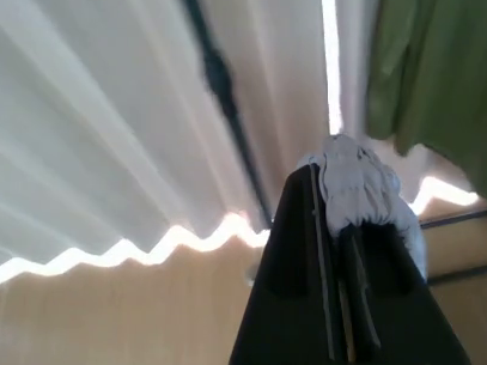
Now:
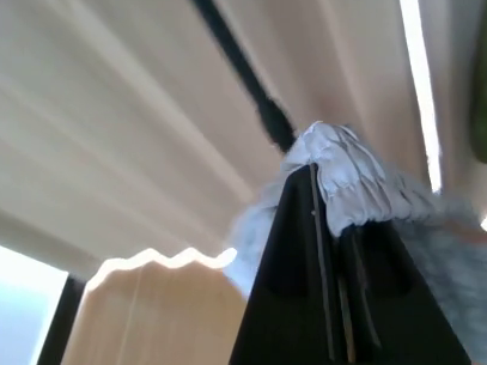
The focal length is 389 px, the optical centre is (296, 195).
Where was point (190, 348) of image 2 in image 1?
[82, 362]
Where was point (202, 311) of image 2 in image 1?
[93, 319]
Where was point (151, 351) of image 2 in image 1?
out of view
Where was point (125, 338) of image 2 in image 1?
out of view
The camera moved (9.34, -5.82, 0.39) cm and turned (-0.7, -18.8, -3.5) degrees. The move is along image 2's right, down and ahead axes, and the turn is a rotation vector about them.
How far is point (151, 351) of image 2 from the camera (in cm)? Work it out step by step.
In image 1: out of view, so can't triangulate
Estimated depth ~ 136.5 cm
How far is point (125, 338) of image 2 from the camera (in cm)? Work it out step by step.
In image 1: out of view, so can't triangulate
Estimated depth ~ 143.7 cm
